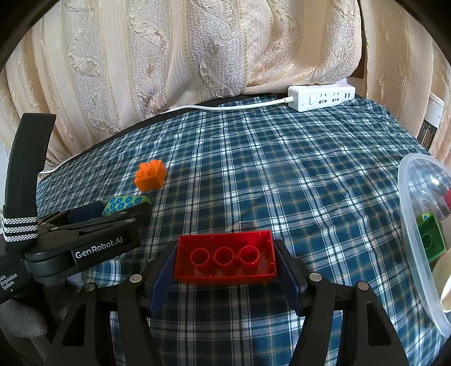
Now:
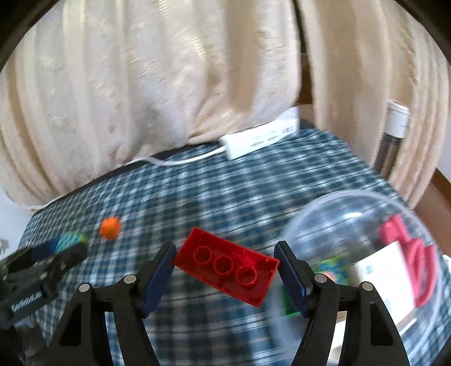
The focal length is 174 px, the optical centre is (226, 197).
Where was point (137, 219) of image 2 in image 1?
[192, 164]
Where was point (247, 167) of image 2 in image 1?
[319, 120]
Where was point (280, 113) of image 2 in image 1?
[341, 77]
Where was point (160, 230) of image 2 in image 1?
[233, 174]
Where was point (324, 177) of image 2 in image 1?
[393, 143]
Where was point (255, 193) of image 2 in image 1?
[341, 144]
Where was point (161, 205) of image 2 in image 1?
[223, 148]
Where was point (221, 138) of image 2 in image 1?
[290, 87]
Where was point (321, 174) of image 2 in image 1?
[389, 139]
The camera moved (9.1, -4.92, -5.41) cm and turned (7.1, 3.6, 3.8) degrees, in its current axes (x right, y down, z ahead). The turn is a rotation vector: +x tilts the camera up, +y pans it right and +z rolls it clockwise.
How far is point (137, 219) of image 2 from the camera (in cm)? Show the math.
Same point in image 1: (192, 164)
Lens distortion: too large to triangulate
Depth by eye ≈ 26.6 cm
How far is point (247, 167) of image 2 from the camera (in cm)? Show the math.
Same point in image 1: (319, 120)
Lens distortion: too large to triangulate
Depth by eye ≈ 31.4 cm
